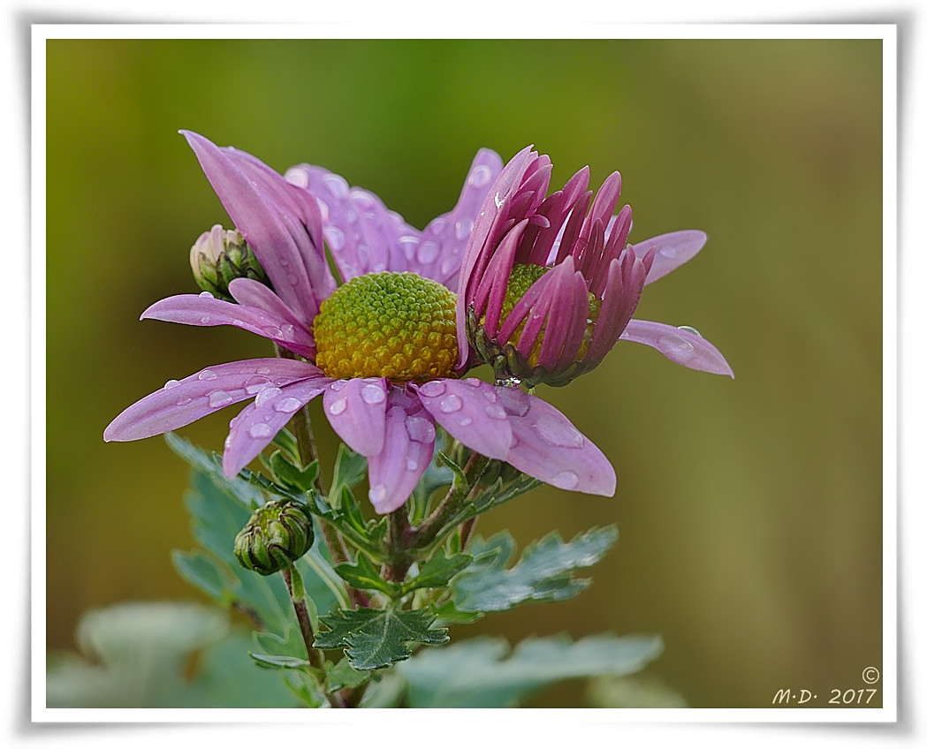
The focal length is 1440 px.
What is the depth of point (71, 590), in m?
0.22
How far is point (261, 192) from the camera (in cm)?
16.7
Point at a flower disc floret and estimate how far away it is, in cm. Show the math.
Location: (388, 329)
Edge pixels: (314, 333), (454, 323)
Span in pixels = sqrt((454 - 314)**2 + (333 - 323)**2) = 140 px
Real span ~ 1.5 cm
Distance from the camera = focal length * real span / span in pixels = 1440 * 1.5 / 140 = 15.4 cm
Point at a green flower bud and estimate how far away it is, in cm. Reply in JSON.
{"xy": [275, 537], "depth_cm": 15.6}
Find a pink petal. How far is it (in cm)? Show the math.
Location: (203, 396)
Edge pixels: (102, 433), (310, 364)
Span in pixels = sqrt((310 - 102)**2 + (433 - 364)**2) = 219 px
Real span ~ 2.3 cm
Distance from the camera = focal length * real span / span in pixels = 1440 * 2.3 / 219 = 15.1 cm
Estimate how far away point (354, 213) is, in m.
0.18
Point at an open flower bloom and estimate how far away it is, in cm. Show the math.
Location: (356, 336)
Edge pixels: (186, 132), (611, 492)
Span in pixels = sqrt((611 - 186)**2 + (492 - 132)**2) = 557 px
Real span ~ 6.1 cm
Distance from the camera = focal length * real span / span in pixels = 1440 * 6.1 / 557 = 15.8 cm
